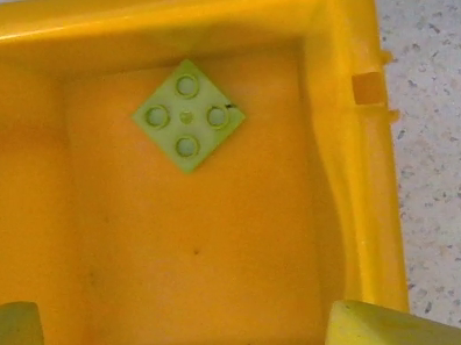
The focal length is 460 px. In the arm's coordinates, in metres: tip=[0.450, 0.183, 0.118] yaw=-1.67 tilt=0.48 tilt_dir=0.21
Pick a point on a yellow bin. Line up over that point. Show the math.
Yellow bin: at (183, 287)
Going straight down, the gripper lands at: (218, 238)
Offset right in the picture ≈ -0.015 m
Offset up in the picture ≈ -0.021 m
Picture right, in the arm's axes = (cos(yaw), sin(yaw)) = (cos(-1.67), sin(-1.67)) = (-0.099, -0.995)
Picture up, in the arm's axes = (-sin(yaw), cos(yaw)) = (0.995, -0.099)
Move = offset right × picture right + offset up × picture up = -0.015 × (-0.099, -0.995) + (-0.021) × (0.995, -0.099) = (-0.019, 0.017) m
New position = tip + move = (0.450, 0.183) + (-0.019, 0.017) = (0.431, 0.200) m
Length of the move = √((-0.019)² + 0.017²) = 0.025 m
Lined up before moving (within 0.02 m)? 0.025 ≥ 0.02, so no
